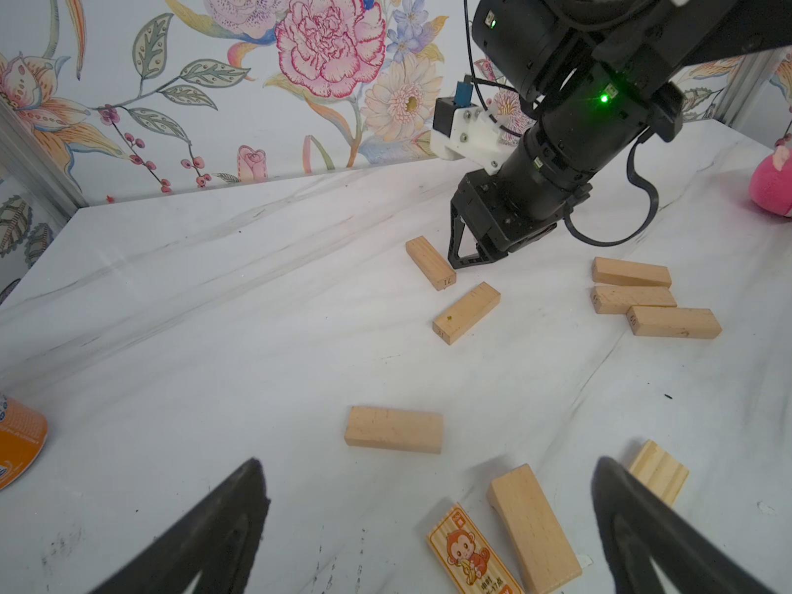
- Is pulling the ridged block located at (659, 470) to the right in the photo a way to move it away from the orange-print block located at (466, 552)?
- Yes
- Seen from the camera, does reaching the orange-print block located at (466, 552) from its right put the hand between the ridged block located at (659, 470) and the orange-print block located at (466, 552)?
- Yes
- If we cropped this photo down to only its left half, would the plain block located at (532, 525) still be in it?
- No
